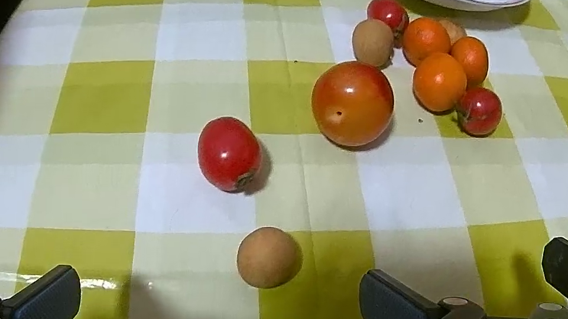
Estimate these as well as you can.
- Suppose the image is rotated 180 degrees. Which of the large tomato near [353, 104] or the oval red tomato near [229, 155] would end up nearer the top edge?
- the oval red tomato
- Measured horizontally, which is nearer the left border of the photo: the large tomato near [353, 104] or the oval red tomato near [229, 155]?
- the oval red tomato
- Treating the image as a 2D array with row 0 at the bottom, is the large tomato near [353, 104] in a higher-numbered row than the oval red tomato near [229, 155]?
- yes
